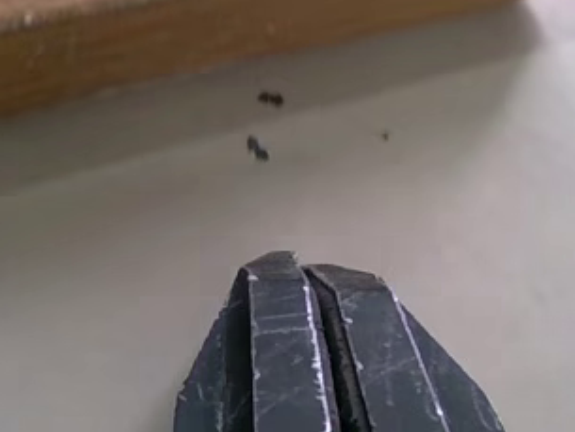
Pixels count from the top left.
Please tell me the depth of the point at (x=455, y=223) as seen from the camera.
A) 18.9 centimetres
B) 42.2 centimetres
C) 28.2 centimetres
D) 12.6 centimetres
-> D
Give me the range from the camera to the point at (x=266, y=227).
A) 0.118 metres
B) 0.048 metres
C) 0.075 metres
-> A
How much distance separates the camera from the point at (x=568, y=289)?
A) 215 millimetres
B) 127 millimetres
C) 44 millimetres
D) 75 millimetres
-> B
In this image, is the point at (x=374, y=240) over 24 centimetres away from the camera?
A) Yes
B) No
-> B
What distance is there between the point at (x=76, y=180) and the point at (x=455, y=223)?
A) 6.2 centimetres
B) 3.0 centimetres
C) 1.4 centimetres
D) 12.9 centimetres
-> A
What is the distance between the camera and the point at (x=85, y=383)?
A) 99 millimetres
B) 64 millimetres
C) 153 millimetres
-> A
